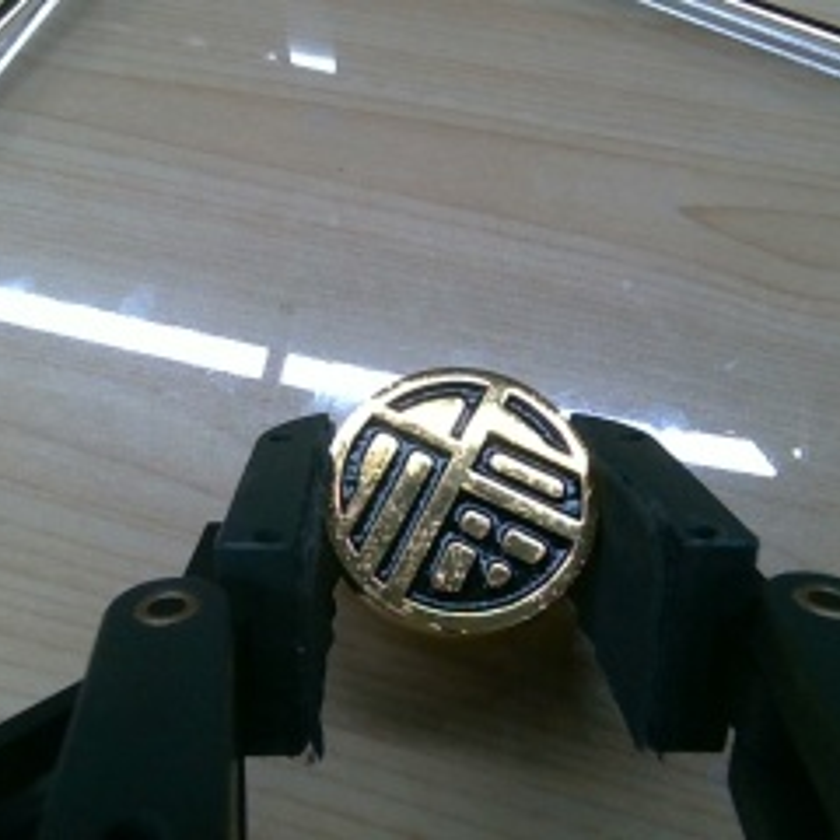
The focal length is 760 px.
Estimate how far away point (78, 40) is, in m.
0.159
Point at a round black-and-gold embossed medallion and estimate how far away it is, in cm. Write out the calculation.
Location: (460, 502)
Edges: (462, 369), (462, 631)
Size in the image = 631 - 369 = 262 px
Real size ≈ 3.0 cm
Distance = focal length × real size / size in the image = 760 × 3.0 / 262 = 8.7 cm
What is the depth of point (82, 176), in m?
0.146
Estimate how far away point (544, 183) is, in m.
0.144
